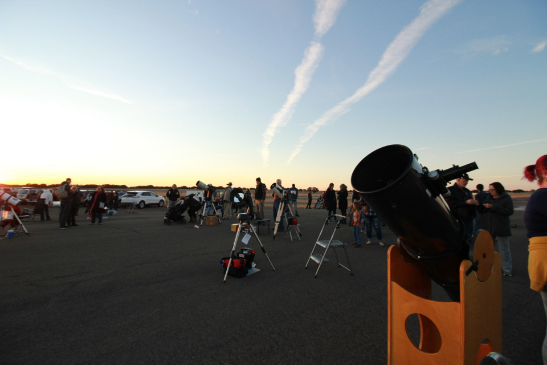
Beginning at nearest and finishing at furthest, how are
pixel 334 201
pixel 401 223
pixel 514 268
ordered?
pixel 401 223 → pixel 514 268 → pixel 334 201

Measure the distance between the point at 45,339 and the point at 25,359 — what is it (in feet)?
1.15

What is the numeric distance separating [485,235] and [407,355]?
3.50ft

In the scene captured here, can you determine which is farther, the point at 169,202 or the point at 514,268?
the point at 169,202

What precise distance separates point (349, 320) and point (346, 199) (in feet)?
24.4

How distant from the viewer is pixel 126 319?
10.4ft

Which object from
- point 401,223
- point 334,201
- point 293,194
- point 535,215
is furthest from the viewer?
point 293,194

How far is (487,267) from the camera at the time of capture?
183cm

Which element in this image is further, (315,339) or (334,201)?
(334,201)

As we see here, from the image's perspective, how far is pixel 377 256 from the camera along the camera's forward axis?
620 cm

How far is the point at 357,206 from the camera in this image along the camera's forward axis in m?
7.65

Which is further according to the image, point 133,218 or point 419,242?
point 133,218

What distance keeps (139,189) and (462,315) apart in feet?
257

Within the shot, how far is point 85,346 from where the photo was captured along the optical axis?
2.60 metres

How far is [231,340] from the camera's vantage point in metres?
2.71

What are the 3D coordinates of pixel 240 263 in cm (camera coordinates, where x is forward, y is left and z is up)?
(468, 60, -147)

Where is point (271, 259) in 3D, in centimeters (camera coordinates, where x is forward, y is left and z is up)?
(594, 5, -179)

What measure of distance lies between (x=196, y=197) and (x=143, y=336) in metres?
17.4

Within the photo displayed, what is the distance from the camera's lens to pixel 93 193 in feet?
53.5

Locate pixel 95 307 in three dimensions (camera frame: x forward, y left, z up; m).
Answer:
(3.48, 2.41, -1.69)

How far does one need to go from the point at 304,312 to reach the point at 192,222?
34.4 ft

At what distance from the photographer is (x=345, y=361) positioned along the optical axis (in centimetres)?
239

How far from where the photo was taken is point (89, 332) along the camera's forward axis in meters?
2.85
